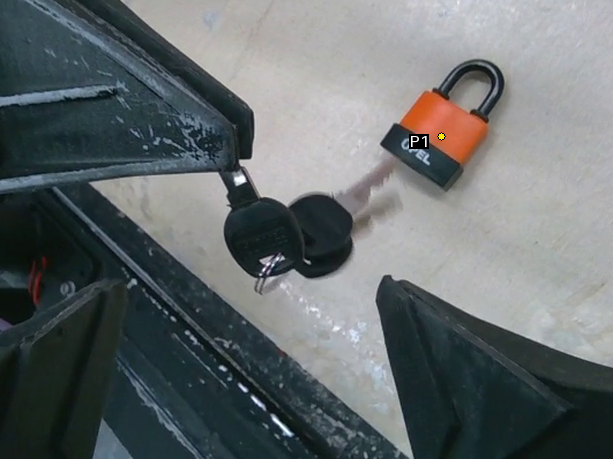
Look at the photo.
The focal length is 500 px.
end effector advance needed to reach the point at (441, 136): 12.7 cm.
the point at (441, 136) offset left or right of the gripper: 10.3 cm right.
